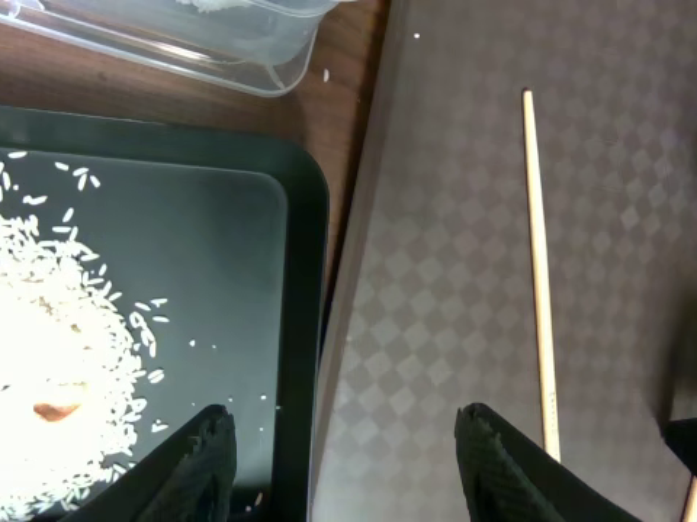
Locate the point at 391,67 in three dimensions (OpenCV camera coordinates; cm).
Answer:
(2.1, -9.6, 23.4)

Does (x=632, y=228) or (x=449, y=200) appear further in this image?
(x=632, y=228)

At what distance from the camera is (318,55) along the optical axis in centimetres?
22.5

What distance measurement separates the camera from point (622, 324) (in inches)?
11.32

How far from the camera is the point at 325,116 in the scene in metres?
0.227

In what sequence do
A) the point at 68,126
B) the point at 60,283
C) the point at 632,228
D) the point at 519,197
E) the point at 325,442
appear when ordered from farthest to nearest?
1. the point at 632,228
2. the point at 519,197
3. the point at 325,442
4. the point at 60,283
5. the point at 68,126

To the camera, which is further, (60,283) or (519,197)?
(519,197)

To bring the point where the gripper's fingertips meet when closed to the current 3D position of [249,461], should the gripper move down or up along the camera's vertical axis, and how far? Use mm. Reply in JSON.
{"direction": "down", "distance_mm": 63}

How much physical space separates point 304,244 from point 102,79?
11.1 cm

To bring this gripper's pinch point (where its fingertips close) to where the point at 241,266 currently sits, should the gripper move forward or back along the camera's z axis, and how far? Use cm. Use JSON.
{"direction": "forward", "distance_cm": 12.4}

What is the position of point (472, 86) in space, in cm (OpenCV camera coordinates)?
(6.5, -9.2, 24.8)

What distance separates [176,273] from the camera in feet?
0.691

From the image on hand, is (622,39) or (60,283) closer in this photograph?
(60,283)

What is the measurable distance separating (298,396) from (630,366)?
212mm

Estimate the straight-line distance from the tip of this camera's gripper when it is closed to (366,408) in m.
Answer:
0.154

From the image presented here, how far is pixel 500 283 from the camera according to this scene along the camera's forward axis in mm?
261

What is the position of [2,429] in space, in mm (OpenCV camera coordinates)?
(-143, 70, 191)

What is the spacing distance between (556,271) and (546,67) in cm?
11.4

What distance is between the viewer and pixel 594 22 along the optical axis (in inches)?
10.56

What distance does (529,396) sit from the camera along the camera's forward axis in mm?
271

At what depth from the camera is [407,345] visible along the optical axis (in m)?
0.247

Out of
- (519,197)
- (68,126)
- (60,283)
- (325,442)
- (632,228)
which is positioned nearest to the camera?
(68,126)

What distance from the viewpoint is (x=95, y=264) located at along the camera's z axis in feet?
0.656

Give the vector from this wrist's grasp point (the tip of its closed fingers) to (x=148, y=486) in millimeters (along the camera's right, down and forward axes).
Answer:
(-24, -4, -33)

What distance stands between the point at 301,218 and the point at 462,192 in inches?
3.56

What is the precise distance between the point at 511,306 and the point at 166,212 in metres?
0.187

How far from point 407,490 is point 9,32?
282 millimetres
